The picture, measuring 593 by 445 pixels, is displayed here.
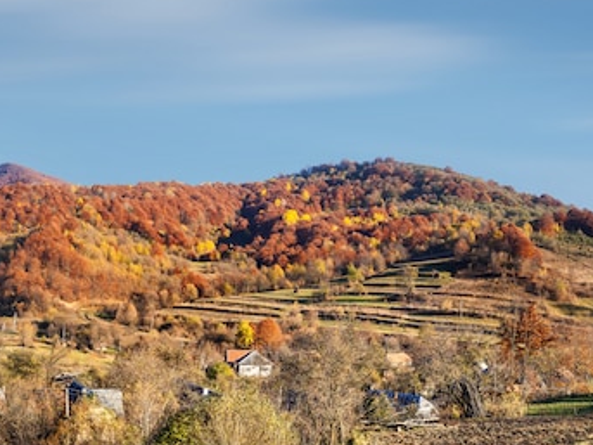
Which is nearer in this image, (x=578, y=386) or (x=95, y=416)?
(x=95, y=416)

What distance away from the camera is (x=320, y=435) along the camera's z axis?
43.6 metres

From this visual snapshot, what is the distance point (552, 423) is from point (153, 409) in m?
26.2

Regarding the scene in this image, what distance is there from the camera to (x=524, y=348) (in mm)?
79322

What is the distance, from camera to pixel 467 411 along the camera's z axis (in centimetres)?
5666

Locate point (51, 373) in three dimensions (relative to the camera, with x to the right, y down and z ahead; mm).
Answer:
(-23376, 14345, 78688)

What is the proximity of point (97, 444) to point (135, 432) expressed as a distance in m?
2.71

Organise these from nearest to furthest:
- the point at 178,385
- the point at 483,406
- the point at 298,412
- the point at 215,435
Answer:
the point at 215,435, the point at 298,412, the point at 483,406, the point at 178,385

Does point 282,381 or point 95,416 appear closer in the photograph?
point 95,416

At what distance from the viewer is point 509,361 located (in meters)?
80.1

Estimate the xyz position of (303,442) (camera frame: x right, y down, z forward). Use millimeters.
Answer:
(343, 11207, 42346)

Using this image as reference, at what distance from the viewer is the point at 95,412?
170 feet

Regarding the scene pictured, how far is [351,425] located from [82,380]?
3765 centimetres

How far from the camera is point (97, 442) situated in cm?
5039

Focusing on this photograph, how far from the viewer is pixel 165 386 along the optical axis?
216 feet

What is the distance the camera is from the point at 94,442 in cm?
5057

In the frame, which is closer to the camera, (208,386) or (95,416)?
(95,416)

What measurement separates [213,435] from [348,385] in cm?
2940

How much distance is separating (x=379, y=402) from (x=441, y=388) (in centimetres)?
1084

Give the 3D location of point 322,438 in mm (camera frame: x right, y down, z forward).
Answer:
(1345, 11315, 43457)

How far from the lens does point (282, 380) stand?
232 ft

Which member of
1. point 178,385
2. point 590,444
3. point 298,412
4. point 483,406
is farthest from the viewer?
point 178,385

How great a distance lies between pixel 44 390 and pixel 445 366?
3400 cm
